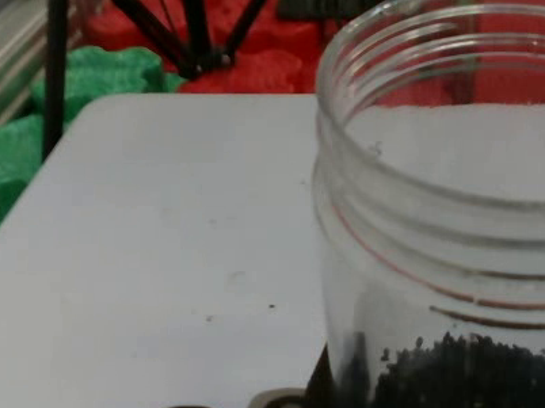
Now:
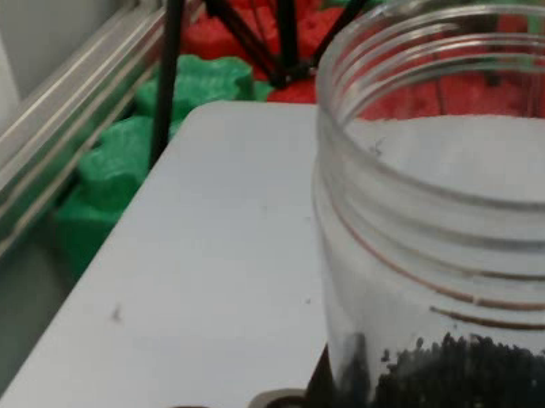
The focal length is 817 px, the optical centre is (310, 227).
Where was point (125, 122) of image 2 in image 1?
[19, 122]
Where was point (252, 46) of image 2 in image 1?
[159, 35]
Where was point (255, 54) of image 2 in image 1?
[162, 44]
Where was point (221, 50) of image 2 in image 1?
[127, 41]
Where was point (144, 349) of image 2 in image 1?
[18, 383]
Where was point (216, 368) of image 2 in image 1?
[102, 401]
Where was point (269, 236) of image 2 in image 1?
[170, 242]
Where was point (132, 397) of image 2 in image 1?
out of view
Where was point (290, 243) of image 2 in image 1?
[194, 248]
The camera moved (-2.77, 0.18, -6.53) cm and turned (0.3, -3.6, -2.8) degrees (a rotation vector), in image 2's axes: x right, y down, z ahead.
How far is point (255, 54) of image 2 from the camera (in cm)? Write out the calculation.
Match in image 1: (162, 44)
Lens distortion: small
Without the rotation = (162, 44) rotated by (-0.3, 3.6, 2.8) degrees = (223, 44)
Shift in x = 223 - 255 = -32 px
Pixels from centre = 223 - 310 = -87 px
Depth = (focal length × move right - pixels from centre × move ahead) / shift = (817 × (-2.77) - (-87) × (-6.53)) / (-32) = (-2263.09 - 568.11) / (-32) = -2831.2 / (-32) = 88.5 cm
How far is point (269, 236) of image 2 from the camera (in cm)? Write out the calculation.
Match in image 1: (170, 242)
Lens distortion: small
Without the rotation = (170, 242) rotated by (-0.3, 3.6, 2.8) degrees = (222, 241)
Shift in x = 222 - 269 = -47 px
Pixels from centre = 222 - 310 = -88 px
Depth = (focal length × move right - pixels from centre × move ahead) / shift = (817 × (-2.77) - (-88) × (-6.53)) / (-47) = (-2263.09 - 574.64) / (-47) = -2837.73 / (-47) = 60.4 cm
